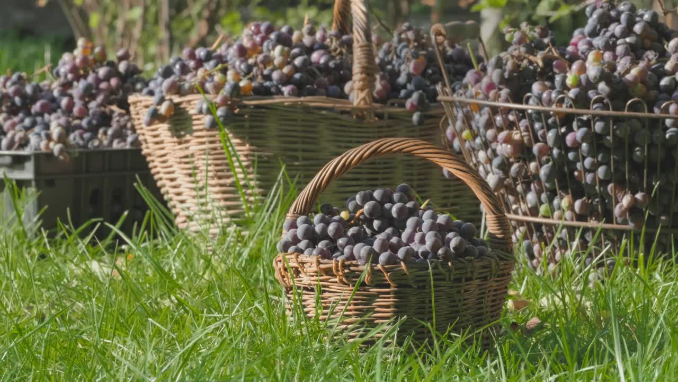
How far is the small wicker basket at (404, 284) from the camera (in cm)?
355.4
